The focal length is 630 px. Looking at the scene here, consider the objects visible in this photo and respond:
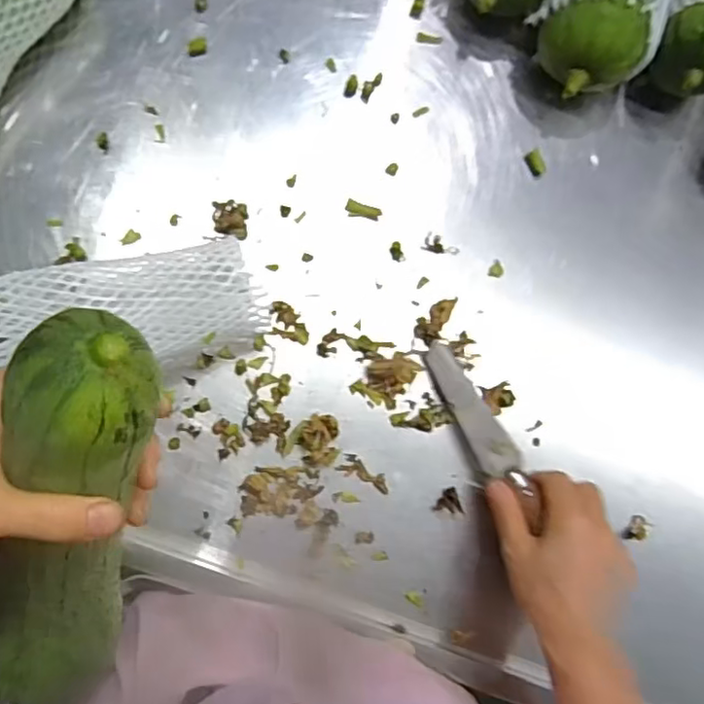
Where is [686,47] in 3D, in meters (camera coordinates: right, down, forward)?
(0.233, -0.214, 0.522)

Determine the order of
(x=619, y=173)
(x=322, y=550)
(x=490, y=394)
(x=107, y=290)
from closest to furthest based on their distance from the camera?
(x=107, y=290), (x=322, y=550), (x=490, y=394), (x=619, y=173)

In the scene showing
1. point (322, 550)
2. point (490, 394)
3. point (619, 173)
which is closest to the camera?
point (322, 550)

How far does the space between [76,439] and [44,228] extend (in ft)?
1.076

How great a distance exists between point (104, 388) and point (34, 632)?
0.526 feet

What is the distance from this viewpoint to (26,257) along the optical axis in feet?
1.499

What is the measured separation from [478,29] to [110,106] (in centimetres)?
30.5

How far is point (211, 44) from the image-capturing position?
0.518m

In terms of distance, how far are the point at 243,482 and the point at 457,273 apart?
23.7 centimetres

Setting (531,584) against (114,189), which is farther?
(114,189)

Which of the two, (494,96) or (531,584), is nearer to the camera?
(531,584)

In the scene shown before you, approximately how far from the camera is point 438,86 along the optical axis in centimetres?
54.4

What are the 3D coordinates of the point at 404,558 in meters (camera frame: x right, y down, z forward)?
(0.037, 0.161, 0.478)

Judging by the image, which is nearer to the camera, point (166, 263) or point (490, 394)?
point (166, 263)

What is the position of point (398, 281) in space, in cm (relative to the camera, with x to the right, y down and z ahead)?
(3.1, -5.3, 51.7)

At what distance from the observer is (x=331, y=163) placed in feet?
1.708

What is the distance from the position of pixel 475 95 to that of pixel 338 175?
12.8 cm

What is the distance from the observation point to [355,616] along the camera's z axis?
1.496ft

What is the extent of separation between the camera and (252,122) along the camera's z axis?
51.7 centimetres

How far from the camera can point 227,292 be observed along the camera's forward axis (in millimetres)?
437

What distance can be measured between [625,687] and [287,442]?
0.879 feet

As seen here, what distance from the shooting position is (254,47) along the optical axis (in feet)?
1.727

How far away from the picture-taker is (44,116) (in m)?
0.486
